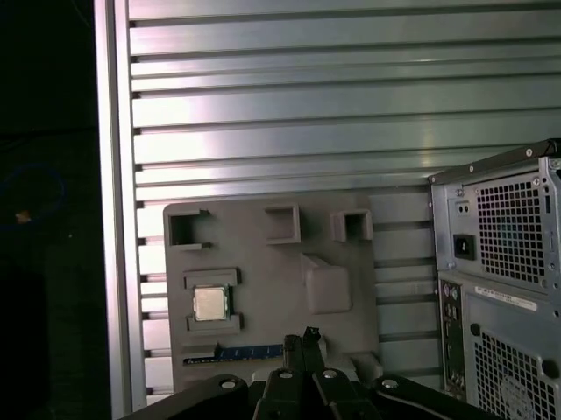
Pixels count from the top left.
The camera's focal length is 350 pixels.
Question: how much deeper in the frame is the surface at (91, 152) than the surface at (378, 86)
I need it in centimetres. Answer in a sentence.
Answer: It's 85.5cm farther away.

Question: In the actual world, the surface at (524, 331) is how far from the fixture at pixel (262, 262)? I need it in centimetres. Tell me briefly.
Answer: Just about 23.0cm.

Question: Find the distance between the surface at (378, 86) and the surface at (112, 148). I need it in centimetres. Tell me briefly.
Answer: Approximately 30.0cm.

Question: Measured from the camera, is the surface at (524, 331) farther than the surface at (208, 143)?
Answer: Nope

Question: Can you estimate how far the surface at (208, 143) is from the surface at (142, 378)? I need it in centimetres. Tell me briefly.
Answer: Somewhere around 26.3cm.

